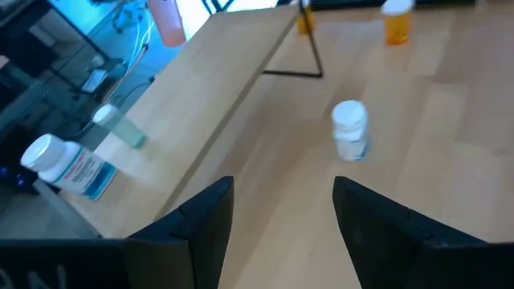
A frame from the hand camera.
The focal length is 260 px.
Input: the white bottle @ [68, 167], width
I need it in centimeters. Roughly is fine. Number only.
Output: 5
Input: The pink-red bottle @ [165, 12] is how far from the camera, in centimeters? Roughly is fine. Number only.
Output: 23
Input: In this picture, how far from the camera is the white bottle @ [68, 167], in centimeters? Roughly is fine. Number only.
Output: 29
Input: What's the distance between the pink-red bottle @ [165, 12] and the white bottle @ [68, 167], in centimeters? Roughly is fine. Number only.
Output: 20
